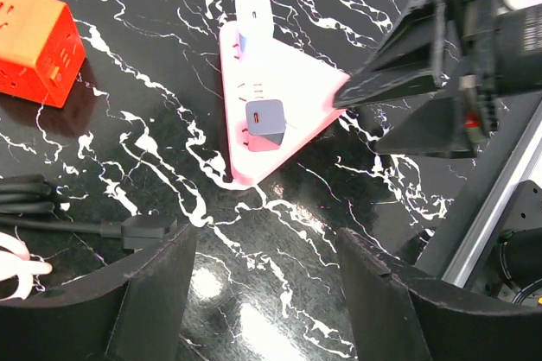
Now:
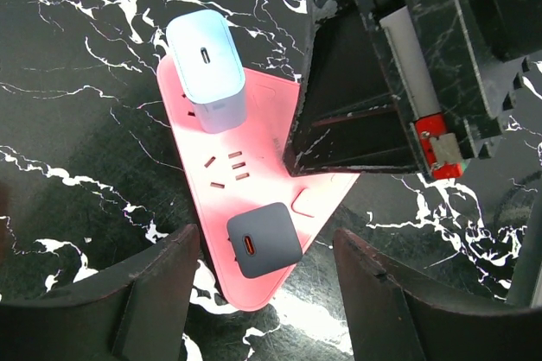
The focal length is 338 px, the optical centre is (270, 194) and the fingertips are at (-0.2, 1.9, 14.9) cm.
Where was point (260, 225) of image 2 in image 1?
[265, 108]
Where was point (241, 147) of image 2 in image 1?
[262, 82]
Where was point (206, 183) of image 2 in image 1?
[235, 97]
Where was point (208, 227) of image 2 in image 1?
[231, 127]
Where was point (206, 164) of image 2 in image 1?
[238, 86]
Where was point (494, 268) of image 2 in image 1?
[423, 219]
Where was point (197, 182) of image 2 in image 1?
[230, 96]
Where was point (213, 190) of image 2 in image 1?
[239, 102]
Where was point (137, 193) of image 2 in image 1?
[188, 102]
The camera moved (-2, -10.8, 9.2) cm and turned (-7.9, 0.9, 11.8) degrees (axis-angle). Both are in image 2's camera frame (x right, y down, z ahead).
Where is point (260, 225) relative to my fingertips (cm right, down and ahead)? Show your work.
In image 1: (265, 108)
Lens distortion: small
With the camera's turn undone = (265, 108) rotated by (7.9, -0.9, -11.8) degrees = (236, 60)
Shift in y = 60 − 225 = -165 px
Pixels from centre = 60 − 194 = -134 px
Depth = (focal length × move down − pixels from centre × move ahead) / shift = (338 × (-10.8) − (-134) × 9.2) / (-165) = (-3650.4 − (-1232.8)) / (-165) = -2417.6 / (-165) = 14.7 cm
Right of the camera = (x − centre x) × depth / focal length = (260 − 270) × 14.7 / 338 = -0.4 cm
Down from the camera = (y − centre y) × depth / focal length = (225 − 194) × 14.7 / 338 = 1.3 cm
Offset = (right, down, depth) − fingertips = (-0.4, 1.3, 14.7) − (-0.2, 1.9, 14.9) = (-0.2, -0.6, -0.2) cm
Between the fingers? yes
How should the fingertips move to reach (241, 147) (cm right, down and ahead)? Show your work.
In image 1: (262, 82)
Lens distortion: small
With the camera's turn undone = (262, 82) rotated by (7.9, -0.9, -11.8) degrees = (227, 33)
Shift in y = 33 − 147 = -114 px
Pixels from centre = 33 − 194 = -161 px
Depth = (focal length × move down − pixels from centre × move ahead) / shift = (338 × (-10.8) − (-161) × 9.2) / (-114) = (-3650.4 − (-1481.2)) / (-114) = -2169.2 / (-114) = 19.0 cm
Right of the camera = (x − centre x) × depth / focal length = (241 − 270) × 19.0 / 338 = -1.6 cm
Down from the camera = (y − centre y) × depth / focal length = (147 − 194) × 19.0 / 338 = -2.6 cm
Offset = (right, down, depth) − fingertips = (-1.6, -2.6, 19.0) − (-0.2, 1.9, 14.9) = (-1.4, -4.5, 4.1) cm
Between the fingers? no
